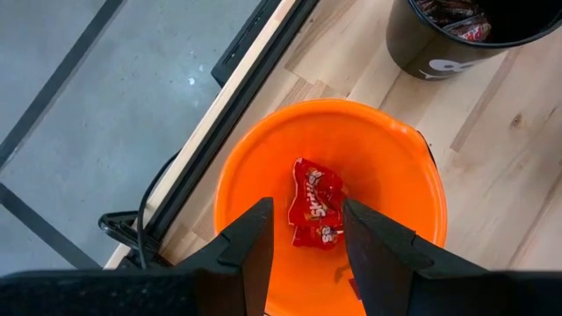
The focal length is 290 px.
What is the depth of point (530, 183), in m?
0.319
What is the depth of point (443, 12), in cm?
32.1
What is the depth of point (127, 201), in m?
1.230
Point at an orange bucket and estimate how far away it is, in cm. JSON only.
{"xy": [338, 132], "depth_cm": 24.5}
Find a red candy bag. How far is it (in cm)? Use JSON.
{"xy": [314, 211], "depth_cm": 29.9}
